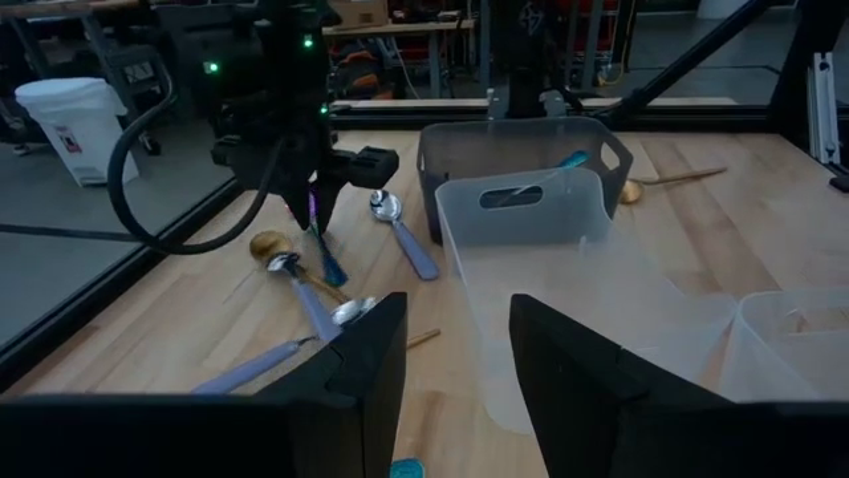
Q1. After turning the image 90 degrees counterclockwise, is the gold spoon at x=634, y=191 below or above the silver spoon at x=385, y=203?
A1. Above.

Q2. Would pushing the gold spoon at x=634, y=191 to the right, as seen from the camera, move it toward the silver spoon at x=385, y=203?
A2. No.

